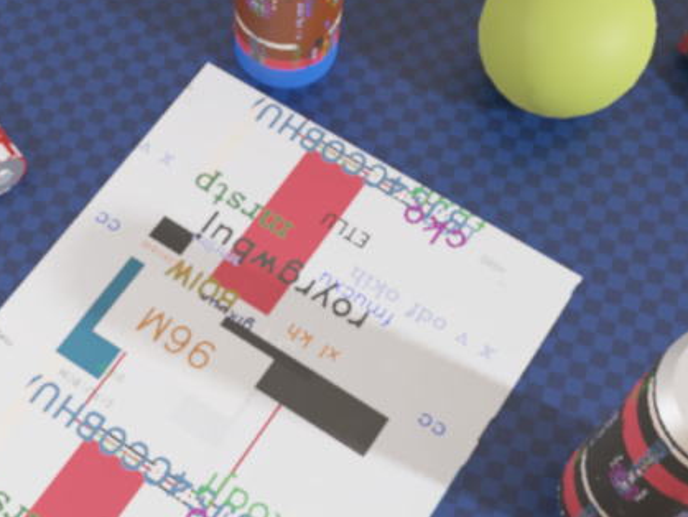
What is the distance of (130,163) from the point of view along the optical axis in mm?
552

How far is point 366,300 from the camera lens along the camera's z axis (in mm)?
529

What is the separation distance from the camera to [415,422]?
50.5 cm

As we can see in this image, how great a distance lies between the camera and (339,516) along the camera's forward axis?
484 mm

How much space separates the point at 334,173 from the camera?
558 millimetres

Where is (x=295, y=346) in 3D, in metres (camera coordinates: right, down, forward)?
(-0.022, 0.039, 0.516)

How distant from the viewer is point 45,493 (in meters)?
0.477

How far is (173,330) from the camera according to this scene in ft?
1.690

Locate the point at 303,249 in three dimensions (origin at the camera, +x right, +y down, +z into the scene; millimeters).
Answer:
(-19, -4, 538)

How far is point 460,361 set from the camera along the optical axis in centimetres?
52.0

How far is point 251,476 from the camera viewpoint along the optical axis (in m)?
0.488
